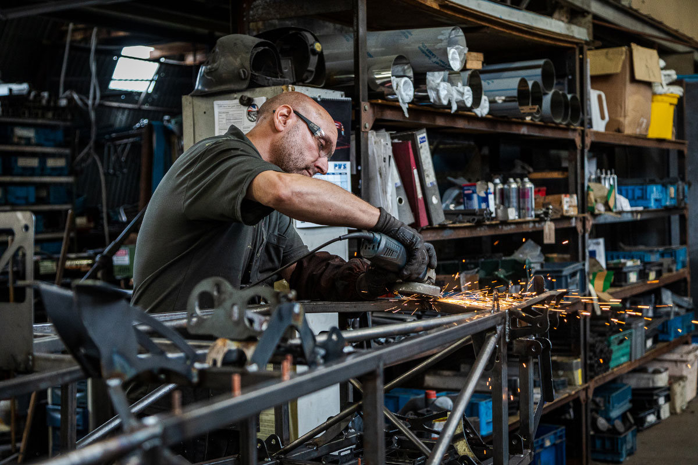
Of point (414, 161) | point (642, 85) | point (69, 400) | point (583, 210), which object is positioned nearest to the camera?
point (69, 400)

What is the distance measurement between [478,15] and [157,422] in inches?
143

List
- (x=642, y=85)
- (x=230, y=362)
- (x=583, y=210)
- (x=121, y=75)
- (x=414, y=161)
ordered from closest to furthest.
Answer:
(x=230, y=362) < (x=414, y=161) < (x=583, y=210) < (x=642, y=85) < (x=121, y=75)

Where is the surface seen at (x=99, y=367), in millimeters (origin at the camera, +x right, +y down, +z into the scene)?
(-482, 261, 1371)

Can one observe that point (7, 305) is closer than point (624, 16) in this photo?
Yes

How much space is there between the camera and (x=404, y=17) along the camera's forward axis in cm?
419

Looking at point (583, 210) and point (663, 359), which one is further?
point (663, 359)

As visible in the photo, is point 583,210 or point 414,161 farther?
point 583,210

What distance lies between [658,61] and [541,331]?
5.08m

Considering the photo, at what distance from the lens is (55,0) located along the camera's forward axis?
535cm

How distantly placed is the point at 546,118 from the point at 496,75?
17.8 inches

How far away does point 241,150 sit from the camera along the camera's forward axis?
7.73 ft

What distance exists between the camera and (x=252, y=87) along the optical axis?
321 centimetres

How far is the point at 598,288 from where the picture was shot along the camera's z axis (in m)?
5.72

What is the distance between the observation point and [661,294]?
7.23 m

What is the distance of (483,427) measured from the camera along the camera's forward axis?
13.4ft

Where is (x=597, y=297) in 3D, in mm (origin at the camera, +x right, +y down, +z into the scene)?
(1869, 487, 5340)

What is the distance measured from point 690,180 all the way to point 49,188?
7.86 meters

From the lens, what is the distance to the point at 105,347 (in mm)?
1270

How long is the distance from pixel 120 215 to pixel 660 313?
6187mm

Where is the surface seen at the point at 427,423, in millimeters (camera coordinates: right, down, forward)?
(368, 891, 3314)

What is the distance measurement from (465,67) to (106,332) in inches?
138

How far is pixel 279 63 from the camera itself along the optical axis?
338 cm
